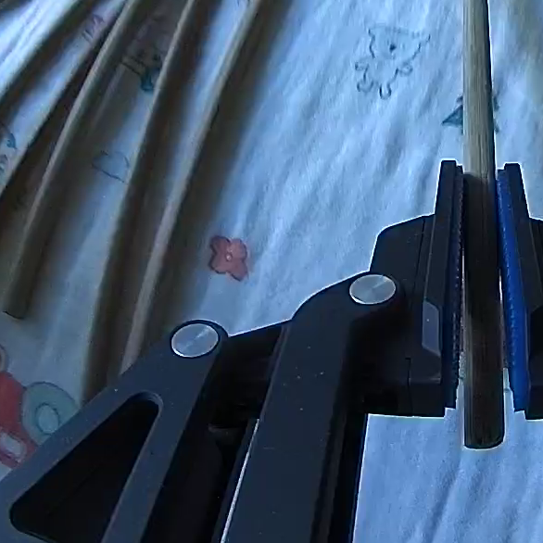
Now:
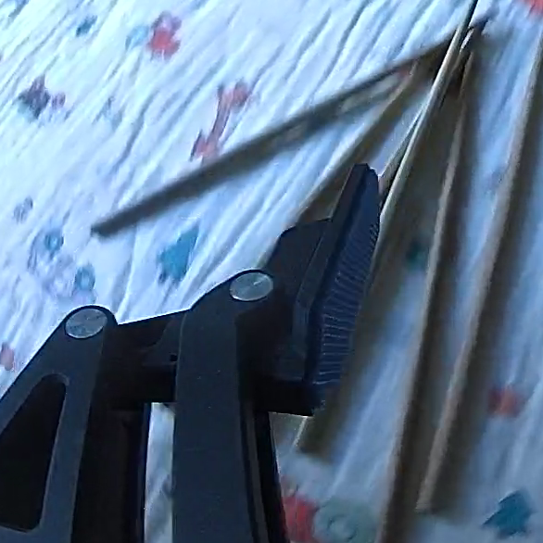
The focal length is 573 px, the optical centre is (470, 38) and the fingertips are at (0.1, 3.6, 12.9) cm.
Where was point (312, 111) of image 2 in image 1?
out of view
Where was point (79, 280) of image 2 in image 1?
out of view
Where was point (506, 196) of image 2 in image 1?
[257, 0]
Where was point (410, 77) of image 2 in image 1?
out of view
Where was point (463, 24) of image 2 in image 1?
out of view
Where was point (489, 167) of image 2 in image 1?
out of view
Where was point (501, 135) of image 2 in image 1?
out of view
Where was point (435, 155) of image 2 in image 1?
out of view
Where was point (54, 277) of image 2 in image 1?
out of view
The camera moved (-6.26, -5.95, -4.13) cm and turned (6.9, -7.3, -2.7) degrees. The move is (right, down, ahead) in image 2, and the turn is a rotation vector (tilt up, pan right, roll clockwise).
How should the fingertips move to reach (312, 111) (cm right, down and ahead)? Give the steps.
Match in image 1: out of view, so can't triangulate
Depth by eye ≈ 26.7 cm
Right of the camera ≈ -7.6 cm
Down from the camera ≈ 3.5 cm
From the fingertips = (right, down, depth) - fingertips = (-7.6, 3.5, 26.7) - (0.1, 3.6, 12.9) = (-7.7, -0.1, 13.8) cm
Would the fingertips close on that exact spot? no
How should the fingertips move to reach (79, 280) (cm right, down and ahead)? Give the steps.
Match in image 1: out of view, so can't triangulate
Depth by eye ≈ 20.1 cm
Right of the camera ≈ -18.1 cm
Down from the camera ≈ 11.2 cm
From the fingertips = (right, down, depth) - fingertips = (-18.1, 11.2, 20.1) - (0.1, 3.6, 12.9) = (-18.2, 7.6, 7.2) cm
Would the fingertips close on that exact spot? no
